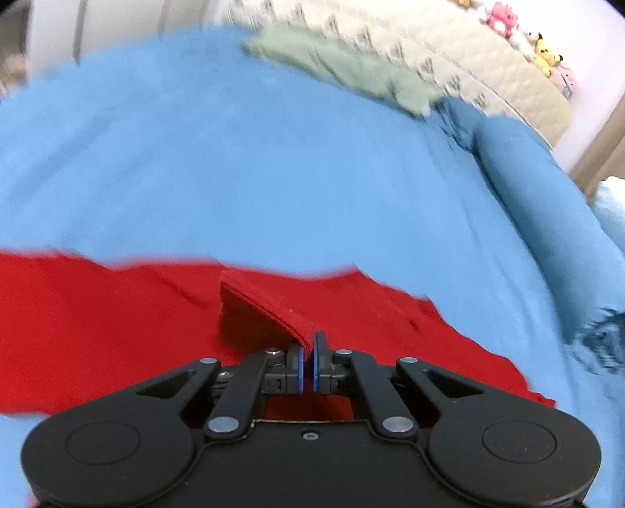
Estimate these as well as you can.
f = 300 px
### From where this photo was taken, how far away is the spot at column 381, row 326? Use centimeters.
24.6 cm

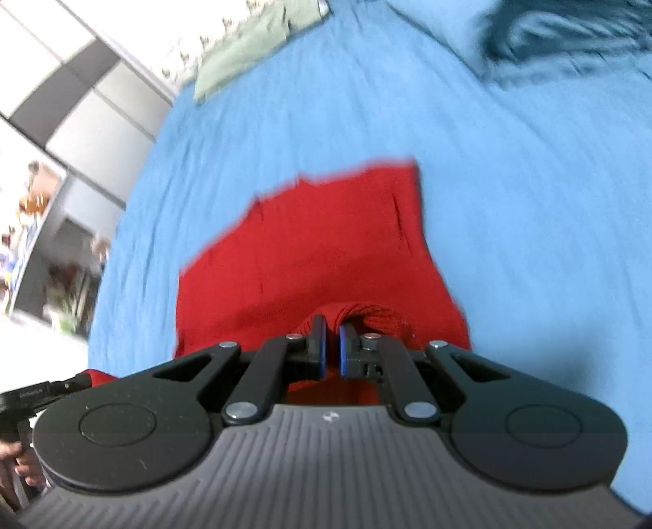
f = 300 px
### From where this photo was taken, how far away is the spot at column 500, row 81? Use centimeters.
36.4 cm

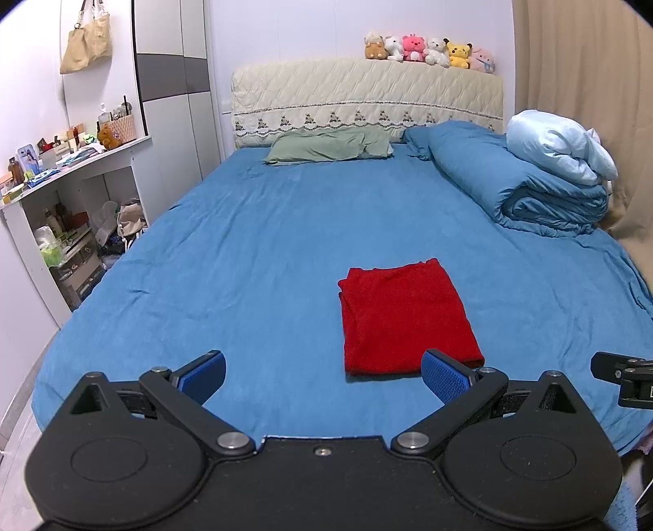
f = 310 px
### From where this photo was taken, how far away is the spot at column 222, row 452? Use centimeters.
5.7 cm

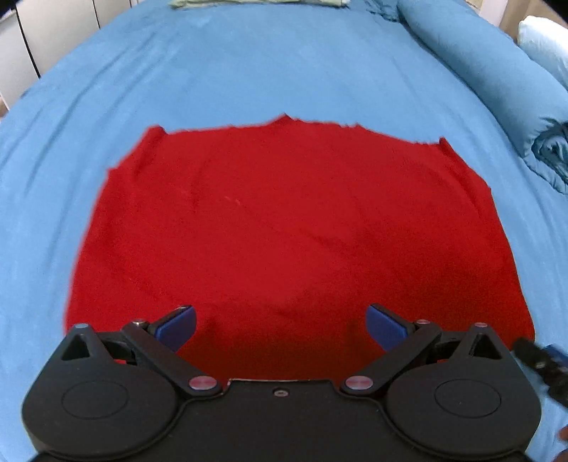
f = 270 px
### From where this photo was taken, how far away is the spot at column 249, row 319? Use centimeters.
18.4 cm

